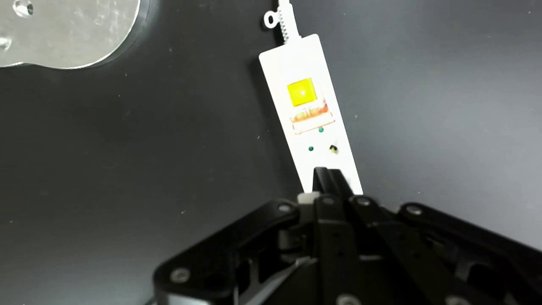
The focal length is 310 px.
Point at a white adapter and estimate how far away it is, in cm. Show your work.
Position in the image: (294, 65)
Edges: (276, 110), (334, 93)
Apparent size = √((334 - 276)² + (110 - 93)²) = 60 px
True size ≈ 4.9 cm
Distance = focal length · true size / apparent size = 310 · 4.9 / 60 = 25.3 cm
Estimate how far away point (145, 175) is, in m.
0.311
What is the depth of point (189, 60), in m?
0.280
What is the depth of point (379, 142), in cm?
30.0
